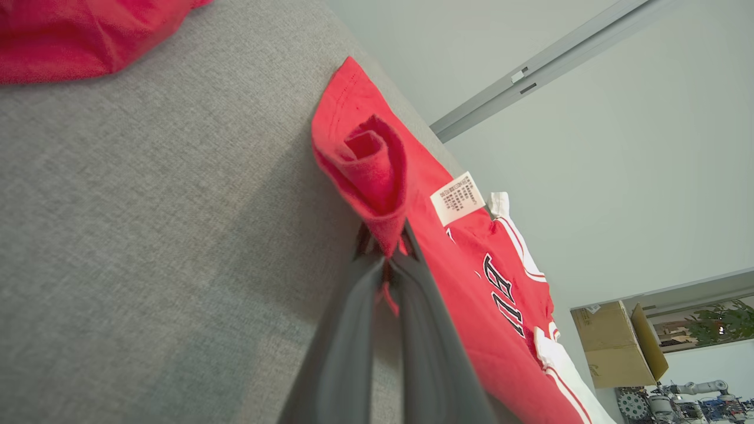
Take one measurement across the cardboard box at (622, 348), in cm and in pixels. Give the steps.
True size ≈ 32.6 cm
Endpoints: (608, 303), (634, 386)
Size in the image = √((634 − 608)² + (386 − 303)²) = 87 px
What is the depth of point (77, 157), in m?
0.092
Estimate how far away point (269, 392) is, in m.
0.110
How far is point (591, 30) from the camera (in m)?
0.511
